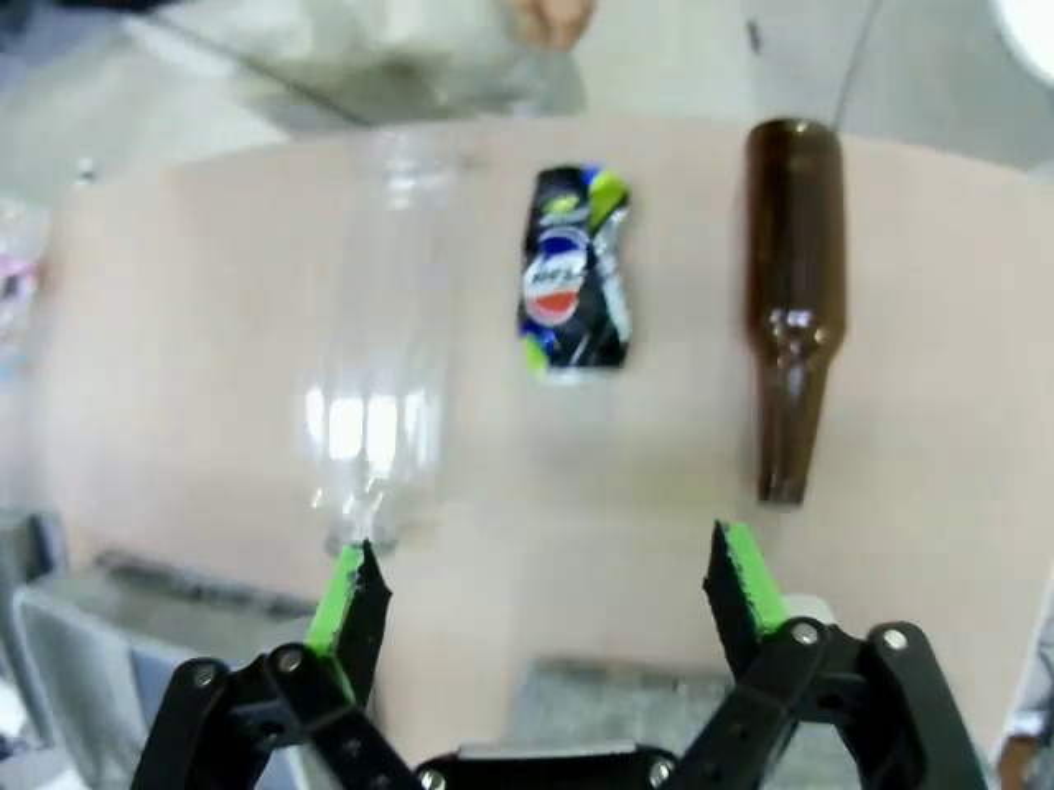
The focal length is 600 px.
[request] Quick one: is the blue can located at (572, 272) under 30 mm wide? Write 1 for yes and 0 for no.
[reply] 0
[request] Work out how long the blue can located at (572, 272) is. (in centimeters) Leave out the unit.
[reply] 10.6
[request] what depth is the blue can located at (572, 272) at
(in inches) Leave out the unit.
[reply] 11.1
